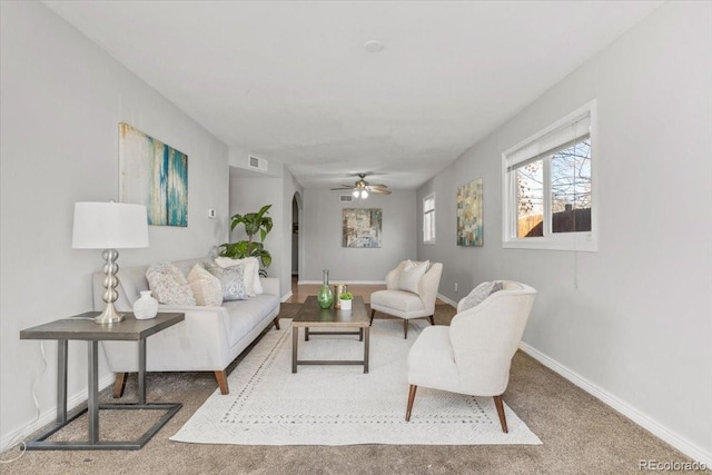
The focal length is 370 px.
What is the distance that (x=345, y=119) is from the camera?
4.00 m

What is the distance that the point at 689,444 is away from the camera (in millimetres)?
1873

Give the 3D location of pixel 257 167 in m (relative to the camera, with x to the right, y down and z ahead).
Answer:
(-1.51, -1.08, 5.61)

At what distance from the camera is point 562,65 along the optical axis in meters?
2.75

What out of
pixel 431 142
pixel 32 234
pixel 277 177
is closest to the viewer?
pixel 32 234

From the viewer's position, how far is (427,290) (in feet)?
13.6

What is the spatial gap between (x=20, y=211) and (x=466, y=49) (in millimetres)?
2909

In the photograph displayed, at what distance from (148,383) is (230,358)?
0.70 meters

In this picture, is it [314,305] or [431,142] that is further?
[431,142]

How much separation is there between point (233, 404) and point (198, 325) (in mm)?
566

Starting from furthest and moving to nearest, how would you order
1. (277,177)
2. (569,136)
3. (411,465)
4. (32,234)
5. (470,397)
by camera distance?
(277,177), (569,136), (470,397), (32,234), (411,465)

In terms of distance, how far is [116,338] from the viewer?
191cm

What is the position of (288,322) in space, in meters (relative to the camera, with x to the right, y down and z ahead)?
(-0.88, 1.11, 4.79)

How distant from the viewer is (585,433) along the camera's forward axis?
2070mm

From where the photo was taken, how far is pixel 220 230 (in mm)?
4945

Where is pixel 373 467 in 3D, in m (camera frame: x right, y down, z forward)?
(0.08, 1.10, 1.74)

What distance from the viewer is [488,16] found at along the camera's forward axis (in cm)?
216

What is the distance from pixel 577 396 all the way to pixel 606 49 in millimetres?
2396

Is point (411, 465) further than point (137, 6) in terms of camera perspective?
No

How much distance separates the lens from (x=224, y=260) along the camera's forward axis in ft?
13.0

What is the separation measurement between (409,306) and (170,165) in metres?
2.87

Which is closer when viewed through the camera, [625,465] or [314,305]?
[625,465]

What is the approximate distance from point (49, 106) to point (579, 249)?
3.69 metres
